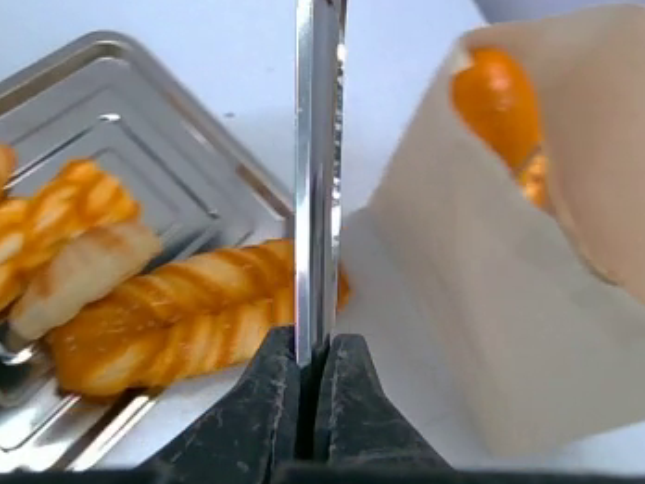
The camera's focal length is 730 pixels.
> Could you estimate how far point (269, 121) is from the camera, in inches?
27.0
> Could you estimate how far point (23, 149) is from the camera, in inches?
22.5
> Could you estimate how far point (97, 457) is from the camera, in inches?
19.7
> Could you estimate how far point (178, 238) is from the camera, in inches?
23.5
